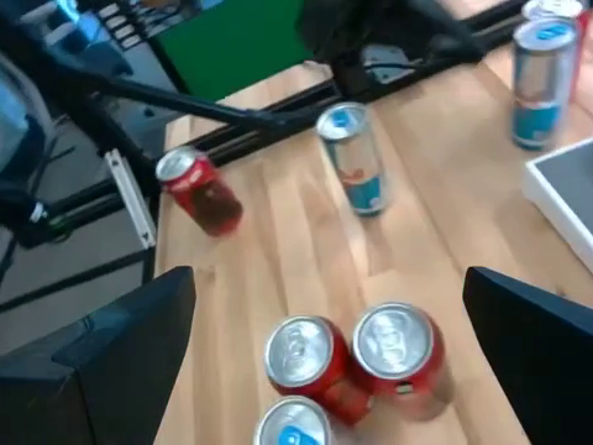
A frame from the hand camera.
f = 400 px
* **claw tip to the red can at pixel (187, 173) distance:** 15.6 in.
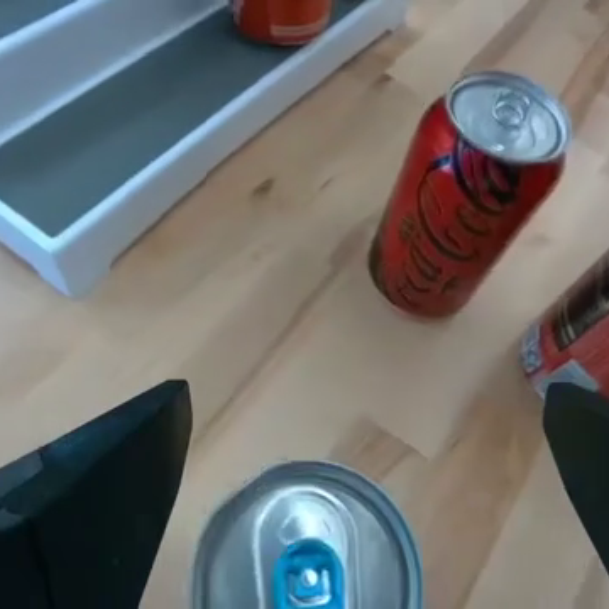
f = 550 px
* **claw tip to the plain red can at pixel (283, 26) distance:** 11.7 in.
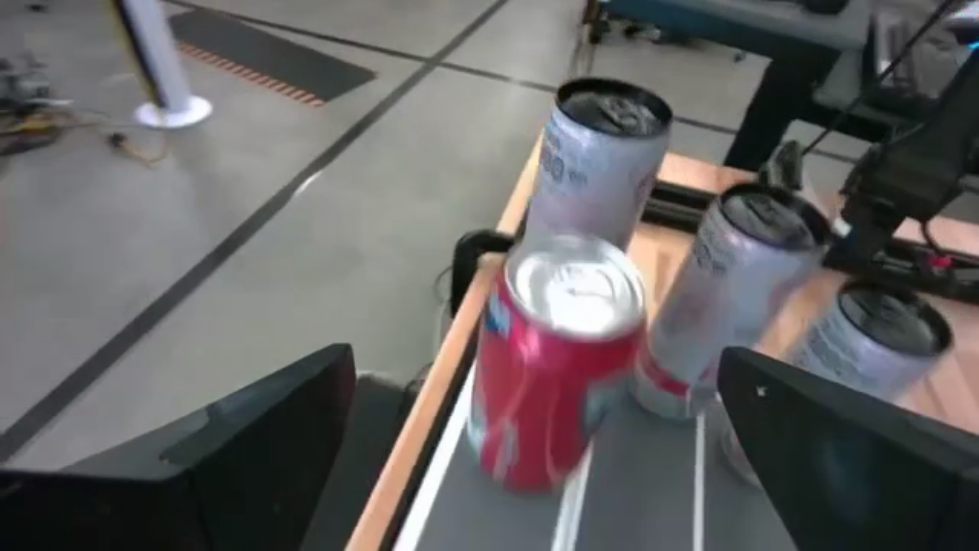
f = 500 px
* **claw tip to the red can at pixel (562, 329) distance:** 2.5 in.
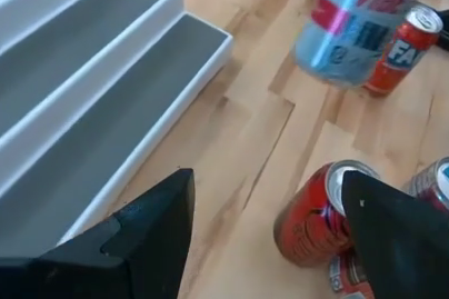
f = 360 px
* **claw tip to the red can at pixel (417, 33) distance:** 15.8 in.
